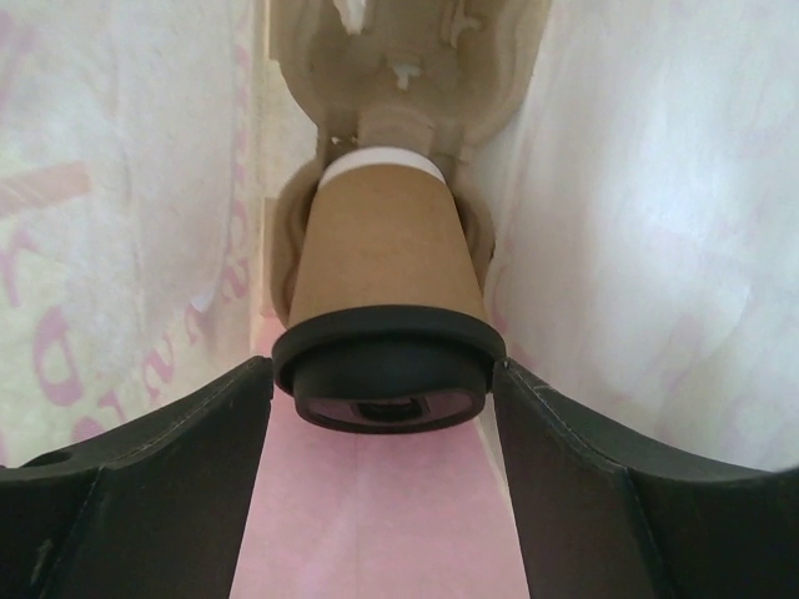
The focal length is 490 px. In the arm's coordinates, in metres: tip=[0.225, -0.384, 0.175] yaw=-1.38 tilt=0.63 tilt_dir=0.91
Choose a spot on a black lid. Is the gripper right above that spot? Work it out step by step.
Black lid: at (376, 368)
Where the gripper would land: (381, 367)
Error right in the image ≈ -0.001 m
Error up in the image ≈ 0.000 m
Image right, in the arm's axes = (cos(yaw), sin(yaw)) = (cos(-1.38), sin(-1.38)) = (0.190, -0.982)
Image up, in the arm's axes = (-sin(yaw), cos(yaw)) = (0.982, 0.190)
Move = error right · image right + error up · image up = -0.001 · (0.190, -0.982) + 0.000 · (0.982, 0.190) = (0.000, 0.001) m
Goal = tip + move = (0.225, -0.384) + (0.000, 0.001) = (0.225, -0.383) m
Length of the move = √(0.000² + 0.001²) = 0.001 m
Lined up (within 0.02 m)? 0.001 < 0.02, so yes
